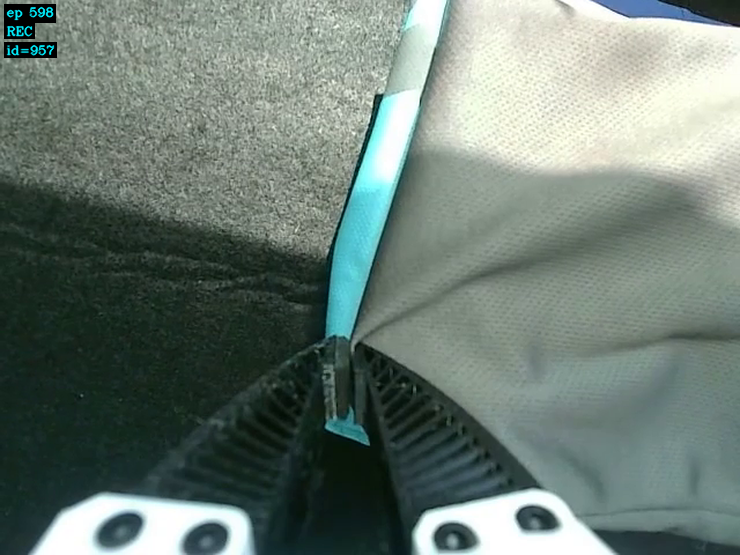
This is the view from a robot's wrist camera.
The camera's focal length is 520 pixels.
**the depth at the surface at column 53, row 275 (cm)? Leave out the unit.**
20.0

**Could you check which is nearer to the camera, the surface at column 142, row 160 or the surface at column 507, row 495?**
surface at column 507, row 495

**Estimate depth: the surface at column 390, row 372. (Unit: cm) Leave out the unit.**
11.9

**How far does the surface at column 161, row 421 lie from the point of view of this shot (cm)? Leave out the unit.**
20.8

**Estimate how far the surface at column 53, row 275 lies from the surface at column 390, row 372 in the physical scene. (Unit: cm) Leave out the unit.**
15.0

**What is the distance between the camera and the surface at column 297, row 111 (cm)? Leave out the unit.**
21.3

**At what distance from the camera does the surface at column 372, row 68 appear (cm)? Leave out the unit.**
21.7

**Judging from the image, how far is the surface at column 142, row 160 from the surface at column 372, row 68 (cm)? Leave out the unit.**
9.9

